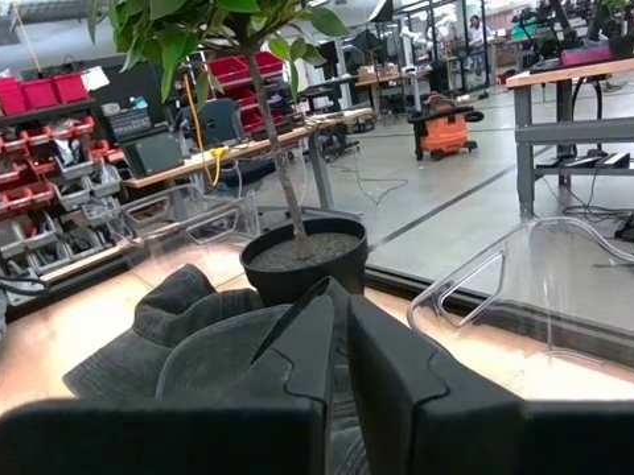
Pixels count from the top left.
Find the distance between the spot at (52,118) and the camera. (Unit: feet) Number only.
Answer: 7.2
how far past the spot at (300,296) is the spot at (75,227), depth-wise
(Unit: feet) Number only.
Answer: 6.7
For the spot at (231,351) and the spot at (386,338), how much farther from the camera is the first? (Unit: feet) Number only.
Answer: 0.9
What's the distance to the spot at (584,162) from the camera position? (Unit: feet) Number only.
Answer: 8.9
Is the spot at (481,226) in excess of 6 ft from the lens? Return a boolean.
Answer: True
